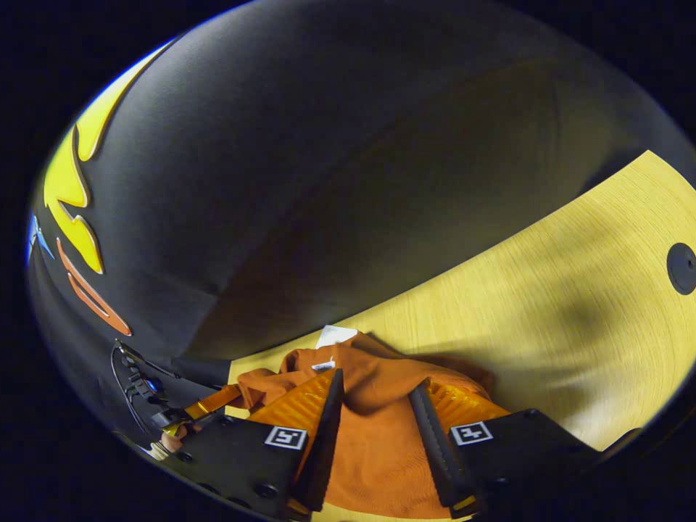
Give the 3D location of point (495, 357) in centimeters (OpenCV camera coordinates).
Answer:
(9.0, 6.8, 11.2)

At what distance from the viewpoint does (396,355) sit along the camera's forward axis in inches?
6.62

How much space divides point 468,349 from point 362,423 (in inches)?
3.89

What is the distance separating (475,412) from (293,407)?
0.079 meters

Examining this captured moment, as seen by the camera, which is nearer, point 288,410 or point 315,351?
point 288,410

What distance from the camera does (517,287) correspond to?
12.5cm

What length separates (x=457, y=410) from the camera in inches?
2.82

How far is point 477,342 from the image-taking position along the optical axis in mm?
127

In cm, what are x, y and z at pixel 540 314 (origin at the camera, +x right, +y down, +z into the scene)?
(11.7, 3.7, 10.3)

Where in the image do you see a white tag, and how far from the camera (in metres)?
[336, 336], 0.227 metres

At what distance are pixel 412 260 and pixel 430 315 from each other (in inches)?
2.17

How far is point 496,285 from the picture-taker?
13.8 cm

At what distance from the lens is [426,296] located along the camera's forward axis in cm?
18.1

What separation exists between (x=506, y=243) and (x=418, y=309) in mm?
94

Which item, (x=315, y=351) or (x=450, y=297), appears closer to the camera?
(x=450, y=297)

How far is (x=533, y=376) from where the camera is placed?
8.6cm

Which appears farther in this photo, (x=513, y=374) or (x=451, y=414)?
(x=513, y=374)

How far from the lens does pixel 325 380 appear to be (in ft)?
0.379
